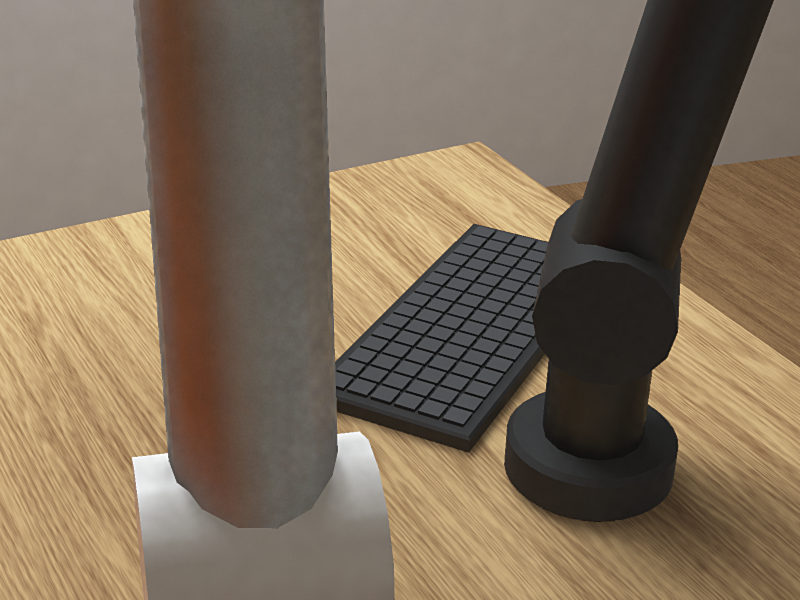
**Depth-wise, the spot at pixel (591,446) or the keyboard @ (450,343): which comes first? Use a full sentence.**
Comparing the spot at pixel (591,446) and the keyboard @ (450,343), the smaller distance from the camera belongs to the spot at pixel (591,446).

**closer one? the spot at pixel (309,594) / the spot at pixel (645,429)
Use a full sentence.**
Of the spot at pixel (309,594) and the spot at pixel (645,429), nearest the camera position is the spot at pixel (309,594).

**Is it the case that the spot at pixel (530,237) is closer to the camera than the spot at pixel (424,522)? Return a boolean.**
False

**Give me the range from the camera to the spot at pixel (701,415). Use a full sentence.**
In camera coordinates, the spot at pixel (701,415) has a depth of 105.8 cm.

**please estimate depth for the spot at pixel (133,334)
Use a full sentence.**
The camera sees the spot at pixel (133,334) at a depth of 113.3 cm.

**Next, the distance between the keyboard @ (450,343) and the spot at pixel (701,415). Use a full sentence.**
distance from the keyboard @ (450,343) to the spot at pixel (701,415) is roughly 19.5 cm

